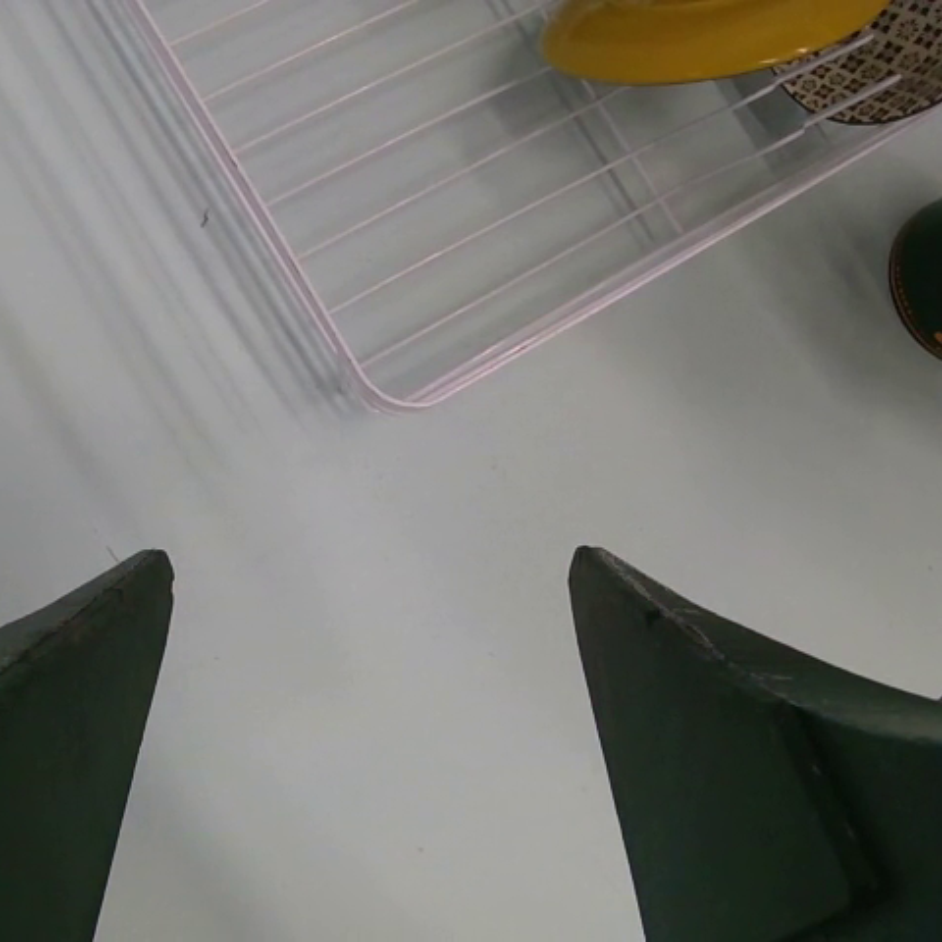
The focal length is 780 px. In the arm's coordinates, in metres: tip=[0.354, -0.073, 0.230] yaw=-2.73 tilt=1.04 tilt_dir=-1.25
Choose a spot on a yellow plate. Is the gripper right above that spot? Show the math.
Yellow plate: at (603, 40)
Spot straight below the gripper: (317, 561)
Gap right in the picture ≈ 0.119 m
Gap up in the picture ≈ 0.221 m
Picture right, in the arm's axes = (cos(yaw), sin(yaw)) = (cos(-2.73), sin(-2.73)) = (-0.916, -0.400)
Picture up, in the arm's axes = (-sin(yaw), cos(yaw)) = (0.400, -0.916)
Move = gap right × picture right + gap up × picture up = 0.119 × (-0.916, -0.400) + 0.221 × (0.400, -0.916) = (-0.021, -0.250) m
Goal = tip + move = (0.354, -0.073) + (-0.021, -0.250) = (0.333, -0.323) m
Length of the move = √((-0.021)² + (-0.250)²) = 0.251 m
Lined up (within 0.02 m)? 0.251 ≥ 0.02, so no
